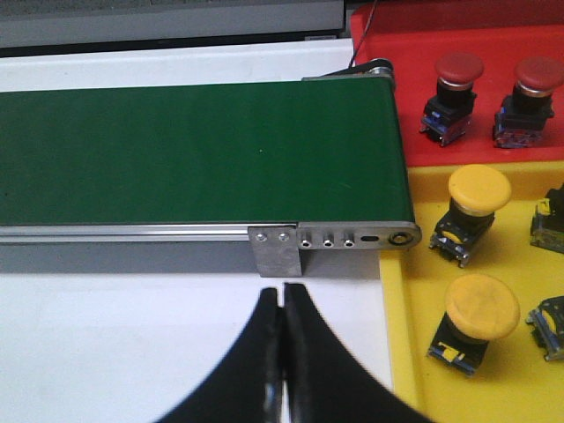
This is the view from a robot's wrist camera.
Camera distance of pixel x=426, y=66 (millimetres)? 482mm.
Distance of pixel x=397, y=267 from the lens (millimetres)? Close to 304mm.
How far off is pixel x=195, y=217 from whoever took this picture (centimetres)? Approximately 29.9cm.
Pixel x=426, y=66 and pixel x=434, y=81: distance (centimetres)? Looks like 2.6cm.
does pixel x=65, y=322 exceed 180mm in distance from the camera Yes
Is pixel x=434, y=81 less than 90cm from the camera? Yes
